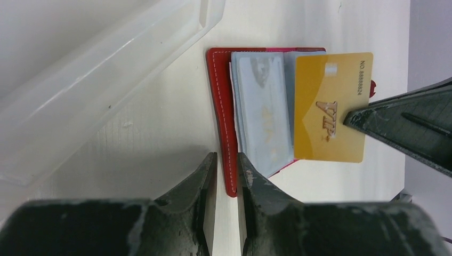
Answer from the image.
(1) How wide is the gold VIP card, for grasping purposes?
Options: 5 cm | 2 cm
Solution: 5 cm
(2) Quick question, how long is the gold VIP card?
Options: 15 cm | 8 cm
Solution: 8 cm
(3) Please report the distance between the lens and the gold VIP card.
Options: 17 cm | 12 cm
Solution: 17 cm
